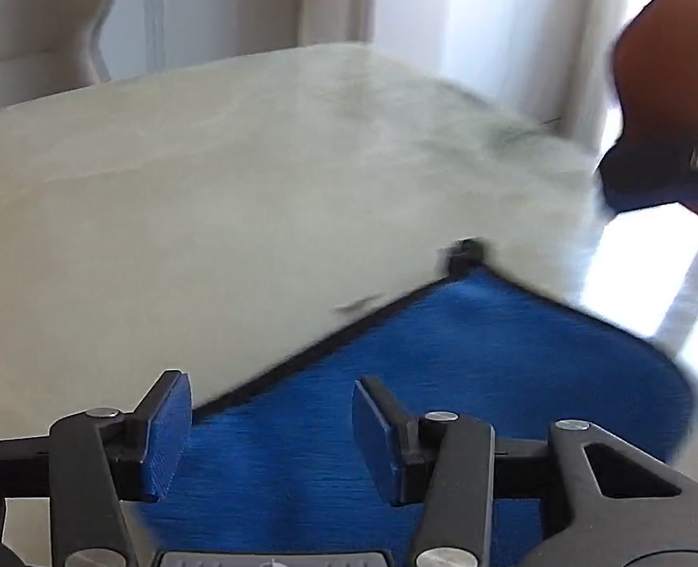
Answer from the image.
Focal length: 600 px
What distance separates the surface at (659, 486) from the camera in mm? Reply in plain English.
Measured from the camera, the surface at (659, 486) is 80 millimetres away.
For the surface at (231, 91) and the surface at (491, 242), which is farther from the camera? Reply in plain English.
Of the surface at (231, 91) and the surface at (491, 242), the camera is farther from the surface at (231, 91).
Looking at this photo, is the surface at (129, 229) or the surface at (543, 123) farther from where the picture was taken? Reply in plain English.
Between the surface at (129, 229) and the surface at (543, 123), the one lying at greater depth is the surface at (543, 123).
